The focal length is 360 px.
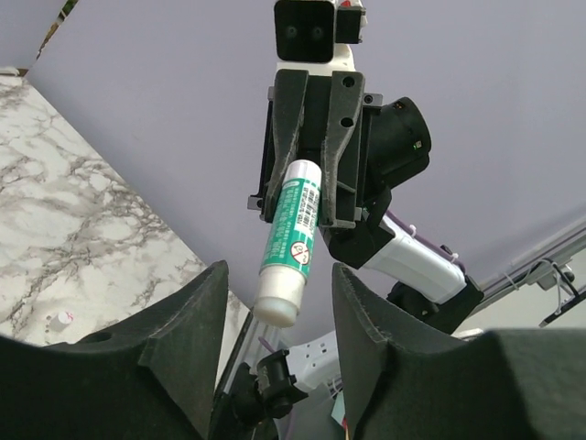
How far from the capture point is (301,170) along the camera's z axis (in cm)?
17.1

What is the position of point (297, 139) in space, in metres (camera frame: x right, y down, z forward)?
(0.001, -0.049, 0.209)

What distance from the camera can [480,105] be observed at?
2.309 feet

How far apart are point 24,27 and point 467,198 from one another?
973 mm

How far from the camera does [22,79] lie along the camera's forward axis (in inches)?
29.66

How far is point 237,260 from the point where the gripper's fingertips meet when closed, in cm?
74.5

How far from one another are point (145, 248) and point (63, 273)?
0.190 meters

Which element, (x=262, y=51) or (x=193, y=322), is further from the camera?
(x=262, y=51)

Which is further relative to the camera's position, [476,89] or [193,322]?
[476,89]

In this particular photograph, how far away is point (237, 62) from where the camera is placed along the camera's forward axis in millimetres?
736

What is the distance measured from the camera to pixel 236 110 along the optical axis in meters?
0.766

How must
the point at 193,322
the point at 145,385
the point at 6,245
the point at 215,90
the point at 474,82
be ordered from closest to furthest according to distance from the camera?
the point at 145,385, the point at 193,322, the point at 6,245, the point at 474,82, the point at 215,90

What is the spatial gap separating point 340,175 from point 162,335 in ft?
0.571

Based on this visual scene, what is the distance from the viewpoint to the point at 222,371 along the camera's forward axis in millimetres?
680

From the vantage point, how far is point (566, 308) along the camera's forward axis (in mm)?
646

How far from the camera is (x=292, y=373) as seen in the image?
1.851 ft

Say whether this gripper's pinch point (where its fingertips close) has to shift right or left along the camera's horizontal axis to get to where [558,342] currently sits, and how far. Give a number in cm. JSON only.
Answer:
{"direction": "right", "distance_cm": 3.1}

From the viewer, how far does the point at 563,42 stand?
651 mm

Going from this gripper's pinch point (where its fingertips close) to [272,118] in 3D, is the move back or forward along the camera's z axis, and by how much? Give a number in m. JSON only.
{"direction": "forward", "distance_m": 0.074}

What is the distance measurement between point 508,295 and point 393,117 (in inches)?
26.87

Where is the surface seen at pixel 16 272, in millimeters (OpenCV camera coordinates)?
(-383, 66, 487)

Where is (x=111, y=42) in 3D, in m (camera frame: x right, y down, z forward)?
(-0.394, -0.386, 0.755)

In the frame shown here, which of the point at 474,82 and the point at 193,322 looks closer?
the point at 193,322

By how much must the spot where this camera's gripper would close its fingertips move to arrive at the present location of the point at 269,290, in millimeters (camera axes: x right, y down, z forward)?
(-3, 5, -18)

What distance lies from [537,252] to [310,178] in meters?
0.800

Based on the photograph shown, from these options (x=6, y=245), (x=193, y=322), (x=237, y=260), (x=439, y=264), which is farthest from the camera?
(x=237, y=260)

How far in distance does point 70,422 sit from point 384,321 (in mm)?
63
